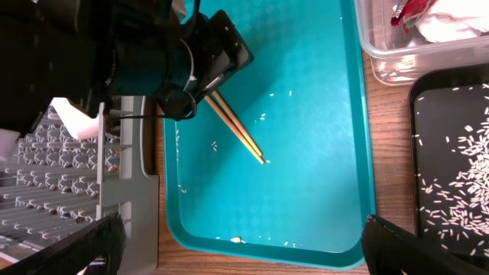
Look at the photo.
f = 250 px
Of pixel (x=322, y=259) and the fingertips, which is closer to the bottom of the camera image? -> Pixel (x=322, y=259)
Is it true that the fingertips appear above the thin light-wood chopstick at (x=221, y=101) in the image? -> No
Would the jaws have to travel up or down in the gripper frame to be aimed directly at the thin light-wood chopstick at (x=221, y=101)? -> Down
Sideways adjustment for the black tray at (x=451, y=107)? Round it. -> Right 0.21 meters
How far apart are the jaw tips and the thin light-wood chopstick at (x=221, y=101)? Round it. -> 0.29 meters
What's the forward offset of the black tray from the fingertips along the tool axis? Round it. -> 0.17 meters
